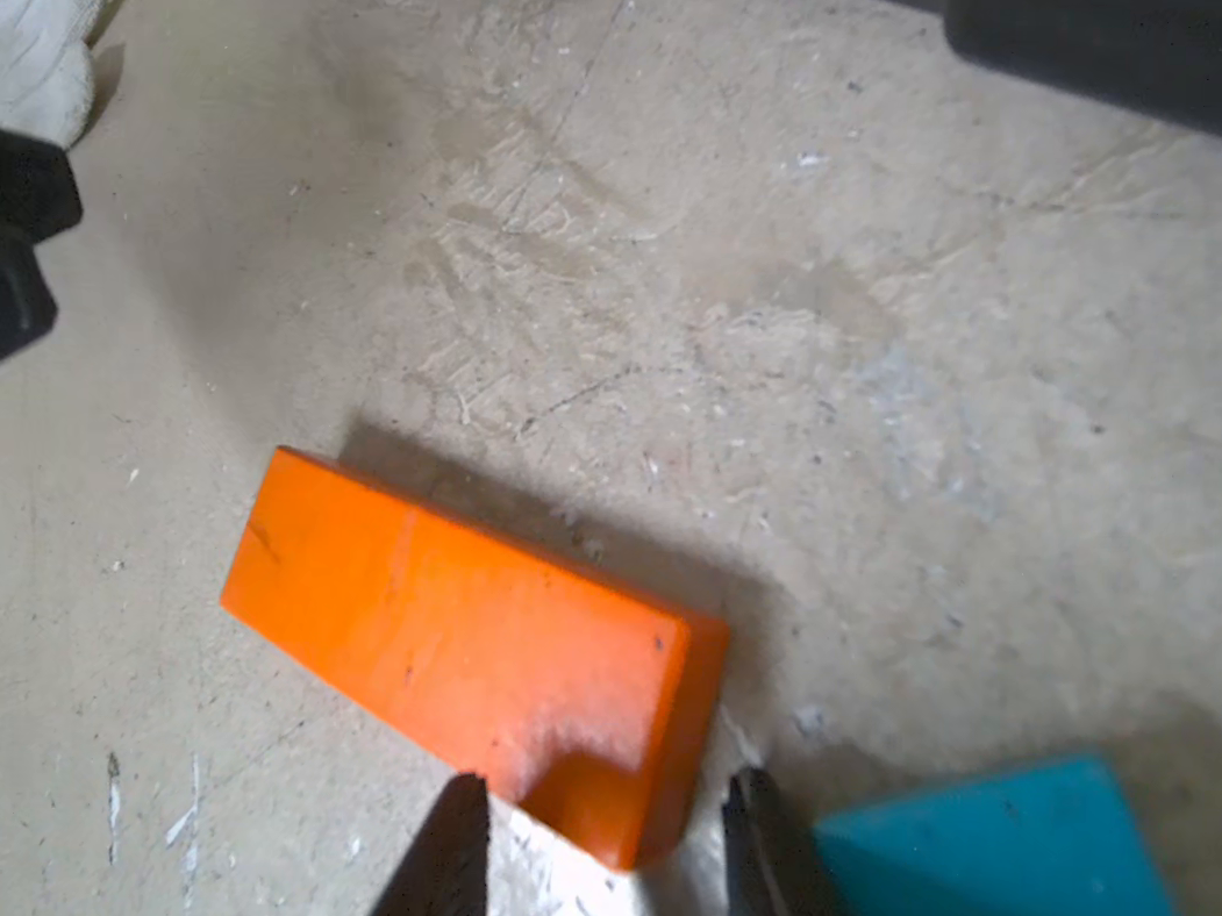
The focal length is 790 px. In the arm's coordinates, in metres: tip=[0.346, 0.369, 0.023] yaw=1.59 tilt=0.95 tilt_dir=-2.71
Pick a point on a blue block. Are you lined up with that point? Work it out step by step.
Blue block: pixel (1026, 906)
Where the gripper would land if it went straight down: (606, 818)
Error right in the picture ≈ 0.045 m
Error up in the picture ≈ -0.004 m
Picture right, in the arm's axes = (cos(yaw), sin(yaw)) = (cos(1.59), sin(1.59)) = (-0.019, 1.000)
Picture up, in the arm's axes = (-sin(yaw), cos(yaw)) = (-1.000, -0.019)
Move = error right × picture right + error up × picture up = 0.045 × (-0.019, 1.000) + (-0.004) × (-1.000, -0.019) = (0.003, 0.045) m
Target = tip + move = (0.346, 0.369) + (0.003, 0.045) = (0.349, 0.414) m
Length of the move = √(0.003² + 0.045²) = 0.045 m
Lined up (within 0.02 m)? 0.045 ≥ 0.02, so no
